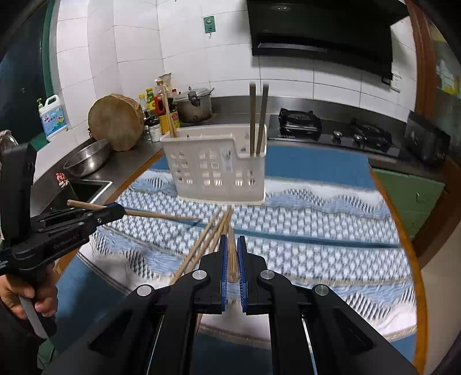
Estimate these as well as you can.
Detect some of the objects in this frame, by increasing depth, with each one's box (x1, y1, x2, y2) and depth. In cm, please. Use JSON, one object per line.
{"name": "blue patterned tablecloth", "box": [80, 146, 416, 341], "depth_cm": 29.9}
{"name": "white plastic basket", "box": [160, 124, 267, 205], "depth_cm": 30.8}
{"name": "metal bowl", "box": [63, 139, 110, 177], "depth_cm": 57.8}
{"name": "round wooden cutting board", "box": [88, 94, 144, 151], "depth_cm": 64.9}
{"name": "black gas stove", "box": [268, 108, 401, 158], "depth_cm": 74.3}
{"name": "metal cooking pot", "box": [174, 87, 214, 122], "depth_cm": 82.2}

